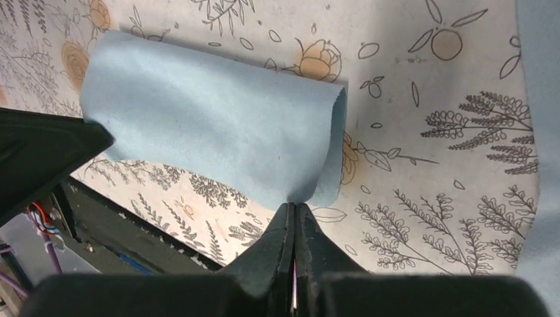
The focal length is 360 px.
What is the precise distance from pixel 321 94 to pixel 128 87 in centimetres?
10.3

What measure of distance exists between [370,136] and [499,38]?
54 mm

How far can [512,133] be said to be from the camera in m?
0.108

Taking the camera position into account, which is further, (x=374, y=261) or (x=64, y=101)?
(x=64, y=101)

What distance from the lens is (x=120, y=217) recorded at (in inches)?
12.50

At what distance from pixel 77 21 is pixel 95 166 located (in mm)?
123

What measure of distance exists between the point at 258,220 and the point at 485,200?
0.118 metres

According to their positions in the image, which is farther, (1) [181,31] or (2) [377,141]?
(1) [181,31]

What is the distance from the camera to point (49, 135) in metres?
0.178

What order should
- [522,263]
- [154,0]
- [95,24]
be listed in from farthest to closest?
[95,24] → [154,0] → [522,263]

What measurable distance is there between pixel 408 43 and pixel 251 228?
13.7 cm

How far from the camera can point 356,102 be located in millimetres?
136

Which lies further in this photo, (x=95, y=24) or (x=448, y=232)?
(x=95, y=24)

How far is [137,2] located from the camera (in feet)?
0.603

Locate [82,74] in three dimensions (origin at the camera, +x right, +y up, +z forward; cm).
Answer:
(-13.1, 5.6, 24.7)

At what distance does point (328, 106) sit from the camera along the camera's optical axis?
131 millimetres

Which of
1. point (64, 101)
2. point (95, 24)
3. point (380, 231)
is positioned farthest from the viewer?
point (64, 101)

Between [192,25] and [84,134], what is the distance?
0.256 ft

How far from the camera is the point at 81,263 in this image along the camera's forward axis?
44.8cm

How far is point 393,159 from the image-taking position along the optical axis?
13.7 centimetres

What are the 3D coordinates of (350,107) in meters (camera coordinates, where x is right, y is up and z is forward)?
(0.027, 0.019, 0.138)

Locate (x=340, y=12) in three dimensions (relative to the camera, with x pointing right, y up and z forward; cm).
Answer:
(2.1, 5.0, 12.4)

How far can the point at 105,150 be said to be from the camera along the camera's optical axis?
0.199 m
